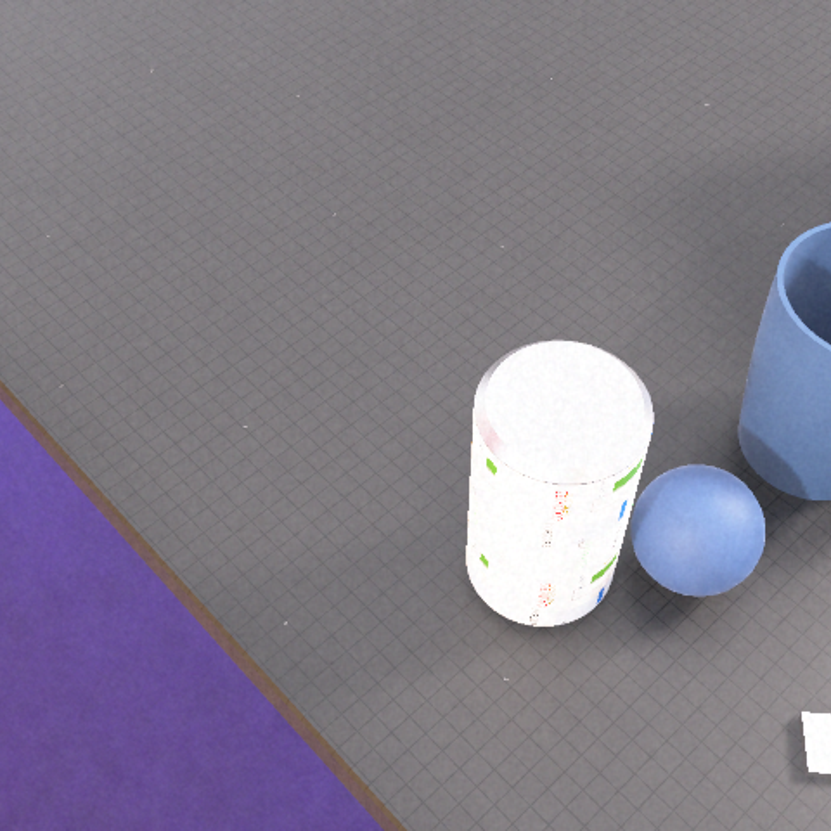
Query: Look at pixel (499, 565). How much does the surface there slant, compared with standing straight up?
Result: 0°
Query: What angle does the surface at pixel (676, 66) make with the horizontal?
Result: 0°
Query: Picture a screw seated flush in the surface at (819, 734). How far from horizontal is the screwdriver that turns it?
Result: 90°
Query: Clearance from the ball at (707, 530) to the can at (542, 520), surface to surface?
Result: 5 mm
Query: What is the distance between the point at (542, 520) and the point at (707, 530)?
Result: 84 mm
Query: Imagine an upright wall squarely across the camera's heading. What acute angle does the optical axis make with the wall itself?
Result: 36°
